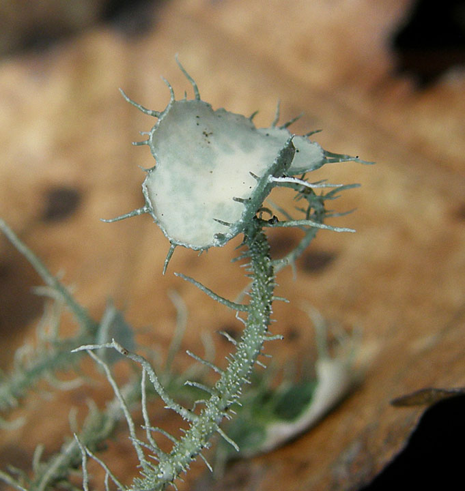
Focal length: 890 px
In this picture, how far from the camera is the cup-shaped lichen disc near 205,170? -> Looks like 4.7 cm.
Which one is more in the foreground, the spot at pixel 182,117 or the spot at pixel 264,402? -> The spot at pixel 182,117 sits closer.
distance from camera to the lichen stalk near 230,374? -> Its depth is about 4.8 cm.
